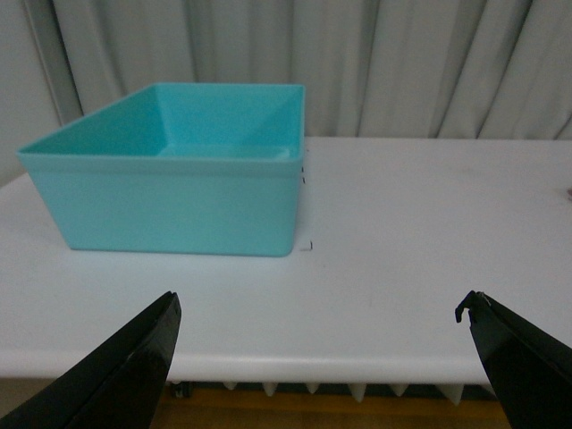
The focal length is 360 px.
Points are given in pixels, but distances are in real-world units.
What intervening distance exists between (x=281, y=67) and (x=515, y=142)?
0.454m

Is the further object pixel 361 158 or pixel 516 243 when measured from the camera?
pixel 361 158

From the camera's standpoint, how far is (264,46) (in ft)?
1.865

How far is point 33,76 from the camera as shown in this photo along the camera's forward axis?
529 millimetres

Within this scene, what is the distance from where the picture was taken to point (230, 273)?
34.7 cm

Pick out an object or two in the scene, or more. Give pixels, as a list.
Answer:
- turquoise bin (178,178)

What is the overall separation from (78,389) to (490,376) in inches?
3.69

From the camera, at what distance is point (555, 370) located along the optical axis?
0.070 metres

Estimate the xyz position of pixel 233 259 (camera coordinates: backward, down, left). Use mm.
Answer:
(-364, 41, 53)

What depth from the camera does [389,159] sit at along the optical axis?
1.984 feet

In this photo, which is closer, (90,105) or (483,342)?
(483,342)

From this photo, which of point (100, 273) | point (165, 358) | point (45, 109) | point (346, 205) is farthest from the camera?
point (45, 109)

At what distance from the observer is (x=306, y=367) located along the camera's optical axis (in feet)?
0.868

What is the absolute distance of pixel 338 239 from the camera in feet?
1.311

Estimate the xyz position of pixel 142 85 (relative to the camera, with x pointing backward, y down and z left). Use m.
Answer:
(-0.597, -0.226, 0.241)

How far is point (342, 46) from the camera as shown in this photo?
1.841 feet

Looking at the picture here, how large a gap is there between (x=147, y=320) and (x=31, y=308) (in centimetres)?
29.9

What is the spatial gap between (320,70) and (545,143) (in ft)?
1.470
